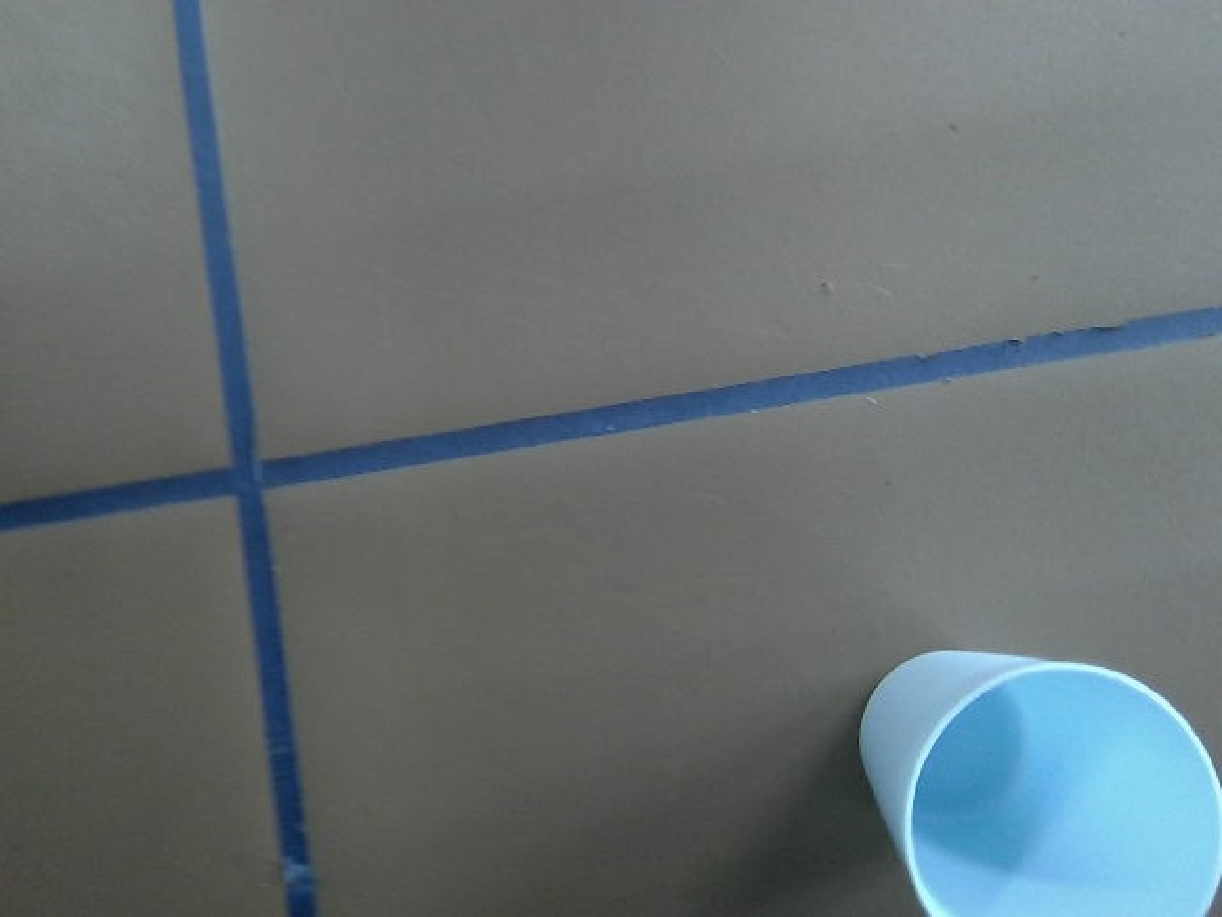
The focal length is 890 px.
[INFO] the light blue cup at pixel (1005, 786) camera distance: 287 mm.
